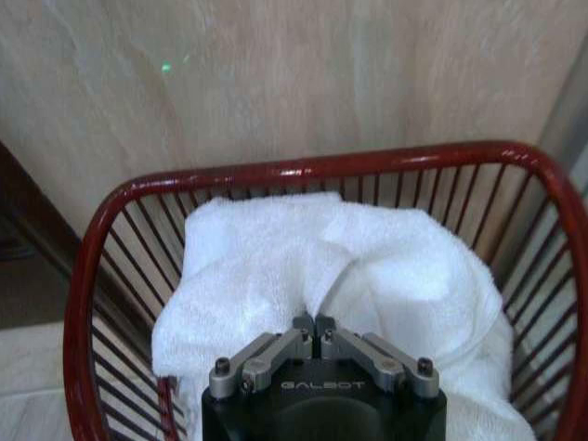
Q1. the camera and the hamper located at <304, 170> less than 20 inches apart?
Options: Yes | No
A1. Yes

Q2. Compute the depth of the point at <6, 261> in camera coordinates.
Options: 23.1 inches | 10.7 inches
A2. 23.1 inches

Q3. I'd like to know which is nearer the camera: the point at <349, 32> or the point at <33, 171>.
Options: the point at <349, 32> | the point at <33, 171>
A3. the point at <349, 32>

